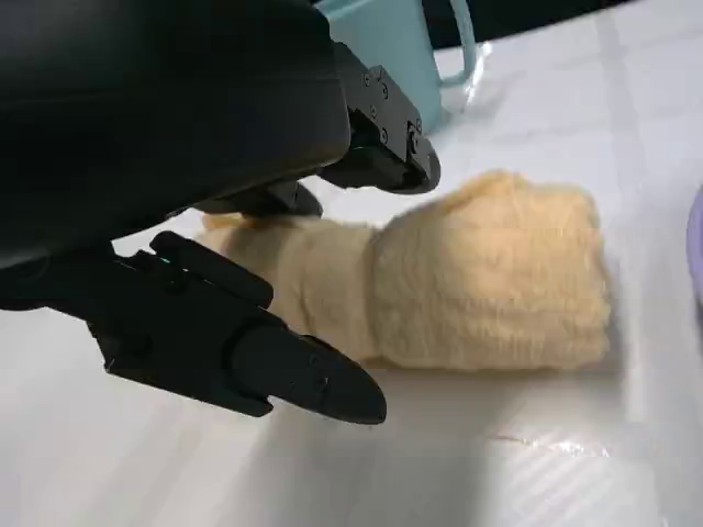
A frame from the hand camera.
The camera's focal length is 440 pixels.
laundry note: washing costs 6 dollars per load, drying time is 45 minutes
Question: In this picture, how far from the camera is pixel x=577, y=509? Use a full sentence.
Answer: Pixel x=577, y=509 lies at roughly 4.6 inches from the camera.

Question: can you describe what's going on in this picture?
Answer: a black robot gripper is reaching over a bundled yellowish cloth on a shiny white surface. there's a light blue mug with a handle near the top, and the edge of something purple peeks in on the right.

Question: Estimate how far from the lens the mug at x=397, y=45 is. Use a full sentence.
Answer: From the lens, the mug at x=397, y=45 is about 11.0 inches away.

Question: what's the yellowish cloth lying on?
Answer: a shiny white surface

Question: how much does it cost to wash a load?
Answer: it costs 6 dollars per load.

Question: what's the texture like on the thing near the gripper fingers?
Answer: it looks soft and fuzzy, with folds and creases across it.

